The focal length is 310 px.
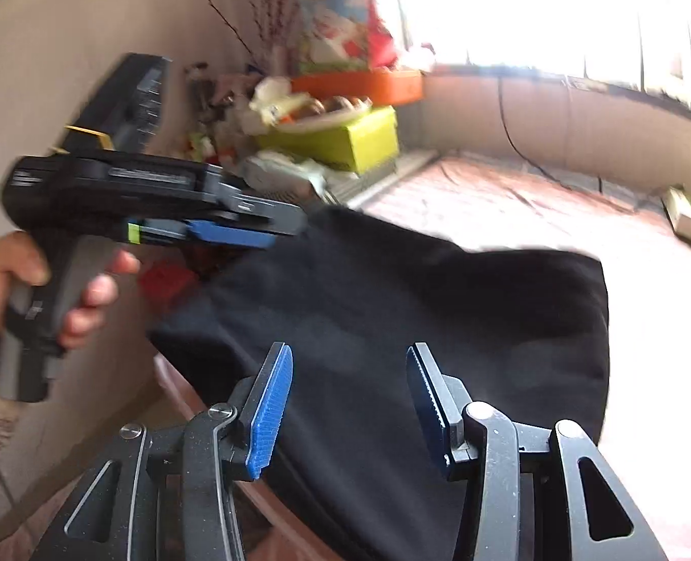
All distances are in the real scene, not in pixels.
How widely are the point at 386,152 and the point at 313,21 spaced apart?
335 mm

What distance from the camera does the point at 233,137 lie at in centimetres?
73.5

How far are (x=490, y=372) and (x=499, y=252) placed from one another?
0.089m

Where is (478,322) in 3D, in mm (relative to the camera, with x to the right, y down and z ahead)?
(94, 30, 206)

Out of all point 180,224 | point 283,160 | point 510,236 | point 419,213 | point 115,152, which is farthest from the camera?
point 283,160

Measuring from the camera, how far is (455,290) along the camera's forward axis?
0.219 meters

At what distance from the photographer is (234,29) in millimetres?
722

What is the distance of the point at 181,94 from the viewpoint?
2.603ft

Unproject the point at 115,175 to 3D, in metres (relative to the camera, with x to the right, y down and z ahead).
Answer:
(-0.095, -0.043, 0.098)

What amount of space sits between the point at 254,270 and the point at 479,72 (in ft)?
2.223

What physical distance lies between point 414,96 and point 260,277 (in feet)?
1.987

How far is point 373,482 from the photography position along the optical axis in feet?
0.483

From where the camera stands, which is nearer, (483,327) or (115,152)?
(115,152)

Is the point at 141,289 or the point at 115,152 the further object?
the point at 141,289

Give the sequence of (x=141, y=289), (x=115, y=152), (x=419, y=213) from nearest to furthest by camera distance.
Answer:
(x=115, y=152) < (x=419, y=213) < (x=141, y=289)

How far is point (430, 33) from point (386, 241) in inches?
27.82

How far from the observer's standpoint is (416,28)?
1.931 feet

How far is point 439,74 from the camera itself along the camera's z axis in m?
0.611

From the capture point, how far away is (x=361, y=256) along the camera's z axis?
0.832ft

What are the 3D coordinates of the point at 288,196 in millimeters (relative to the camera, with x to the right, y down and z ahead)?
(-95, -141, 506)

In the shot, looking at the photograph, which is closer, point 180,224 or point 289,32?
point 180,224

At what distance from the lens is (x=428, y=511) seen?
134mm

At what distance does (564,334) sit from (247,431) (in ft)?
0.677
